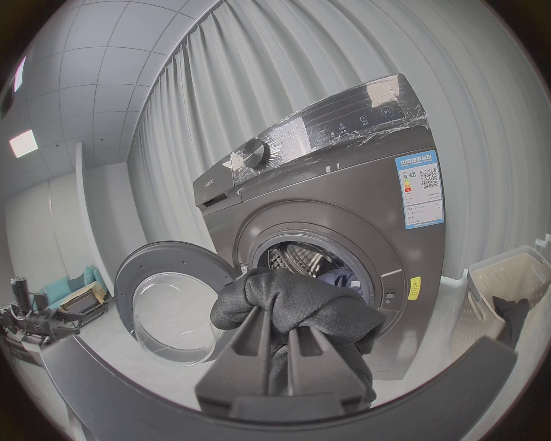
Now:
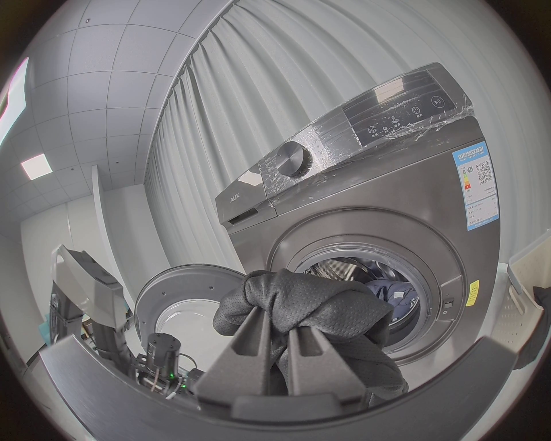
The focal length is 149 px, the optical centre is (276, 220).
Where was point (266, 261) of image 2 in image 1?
[233, 241]
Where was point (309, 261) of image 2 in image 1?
[267, 243]
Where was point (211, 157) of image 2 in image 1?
[196, 140]
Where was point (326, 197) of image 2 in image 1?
[281, 188]
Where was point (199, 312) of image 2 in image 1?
[173, 284]
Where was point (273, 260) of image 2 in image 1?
[239, 241]
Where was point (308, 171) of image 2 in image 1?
[268, 165]
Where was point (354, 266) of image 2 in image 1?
[320, 255]
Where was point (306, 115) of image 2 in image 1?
[290, 106]
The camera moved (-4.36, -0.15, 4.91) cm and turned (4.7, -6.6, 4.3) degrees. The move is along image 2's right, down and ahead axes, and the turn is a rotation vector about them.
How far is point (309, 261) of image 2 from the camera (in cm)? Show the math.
In image 1: (267, 243)
Lens distortion: small
Without the rotation = (267, 243) rotated by (-4.7, 6.6, -4.3) degrees = (286, 256)
Parallax in x = 286 - 309 = -23 px
Pixels from centre = 286 - 276 = 10 px
Depth = (focal length * move right - pixels from centre * move ahead) / parallax = (149 * (-4.36) - 10 * 4.91) / (-23) = (-649.64 - 49.1) / (-23) = -698.74 / (-23) = 30.4 cm
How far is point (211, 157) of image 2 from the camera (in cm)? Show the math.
In image 1: (196, 140)
Lens distortion: too large to triangulate
Depth by eye ≈ 117.4 cm
